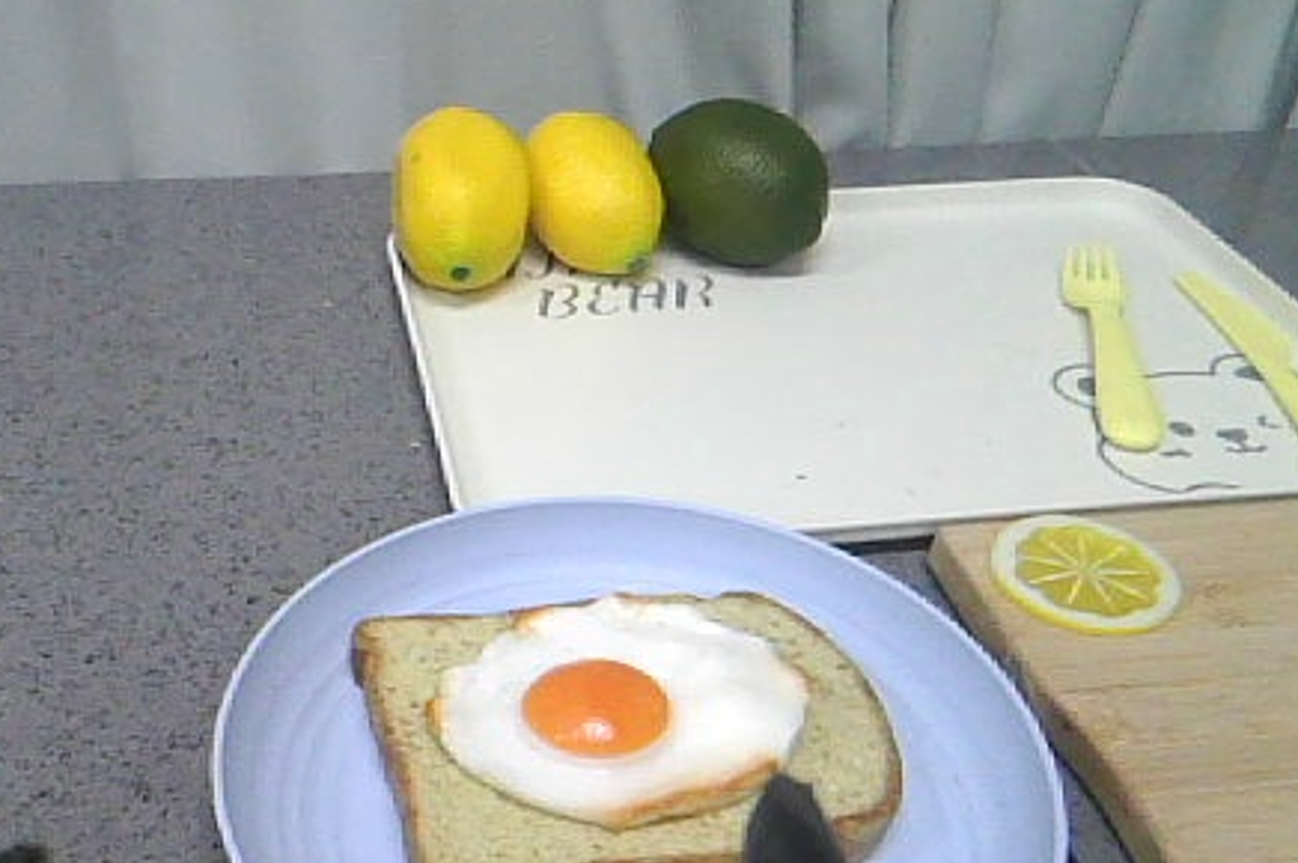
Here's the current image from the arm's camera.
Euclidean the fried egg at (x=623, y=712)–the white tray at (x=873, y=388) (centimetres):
25.8
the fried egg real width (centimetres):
9.2
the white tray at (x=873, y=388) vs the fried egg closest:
fried egg
